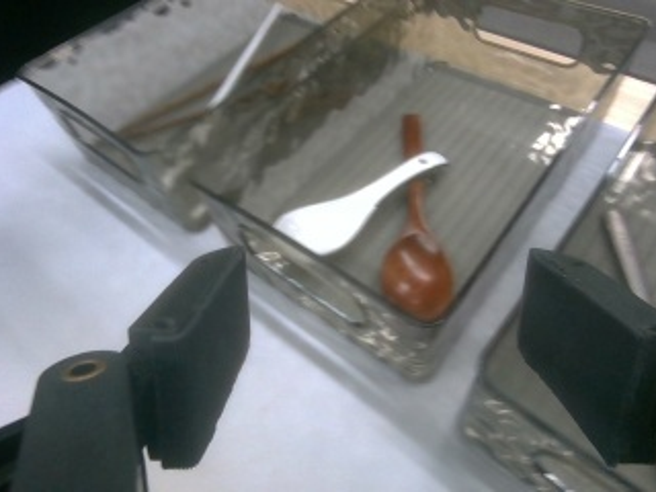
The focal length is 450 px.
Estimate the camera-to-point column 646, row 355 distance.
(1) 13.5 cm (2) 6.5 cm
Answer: (2) 6.5 cm
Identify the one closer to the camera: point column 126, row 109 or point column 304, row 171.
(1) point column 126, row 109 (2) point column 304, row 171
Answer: (2) point column 304, row 171
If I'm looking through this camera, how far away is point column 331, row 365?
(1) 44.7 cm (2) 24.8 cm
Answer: (2) 24.8 cm
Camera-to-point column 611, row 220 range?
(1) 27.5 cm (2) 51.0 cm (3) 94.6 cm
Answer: (1) 27.5 cm
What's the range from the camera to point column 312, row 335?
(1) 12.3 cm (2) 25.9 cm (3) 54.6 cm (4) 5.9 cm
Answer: (2) 25.9 cm
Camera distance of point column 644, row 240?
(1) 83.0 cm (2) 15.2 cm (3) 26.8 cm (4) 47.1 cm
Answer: (3) 26.8 cm
